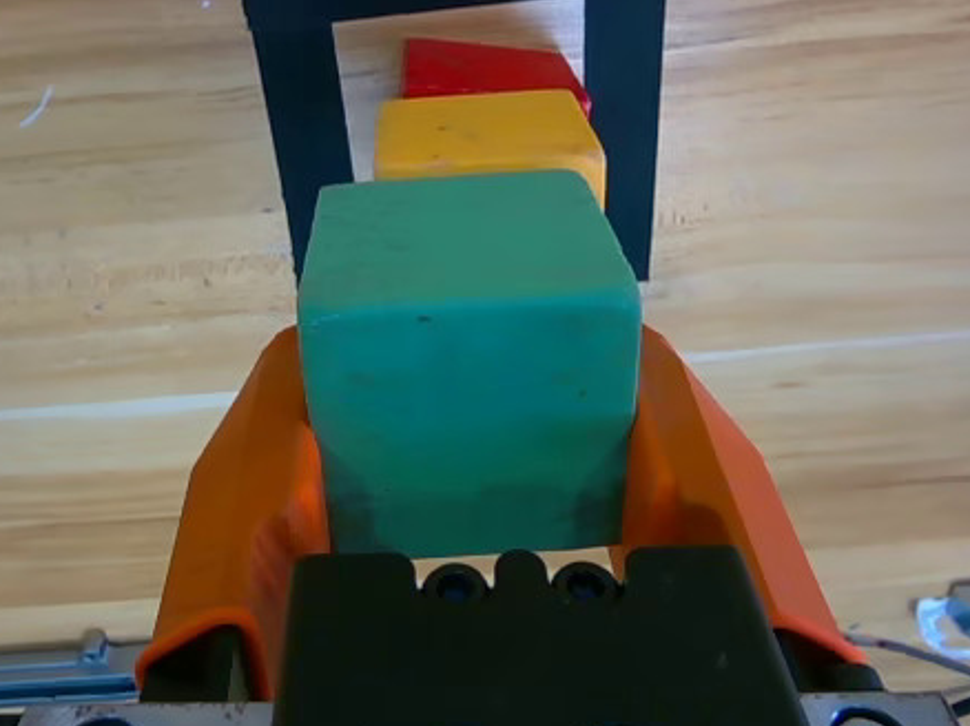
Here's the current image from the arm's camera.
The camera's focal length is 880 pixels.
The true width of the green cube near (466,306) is four centimetres.
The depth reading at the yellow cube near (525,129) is sixteen centimetres.
